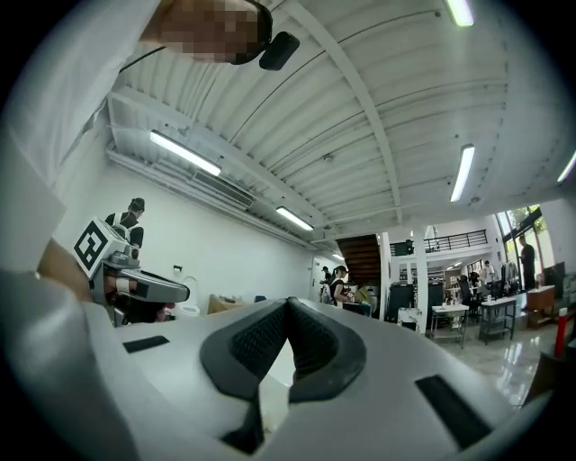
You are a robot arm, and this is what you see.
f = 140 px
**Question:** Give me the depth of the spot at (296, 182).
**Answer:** Estimated at 8 ft.

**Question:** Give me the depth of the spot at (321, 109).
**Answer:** Estimated at 4 ft.

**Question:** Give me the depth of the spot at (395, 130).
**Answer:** Estimated at 4 ft.

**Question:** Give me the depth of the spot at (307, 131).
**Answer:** Estimated at 5 ft.

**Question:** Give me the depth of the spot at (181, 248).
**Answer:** Estimated at 7 ft.

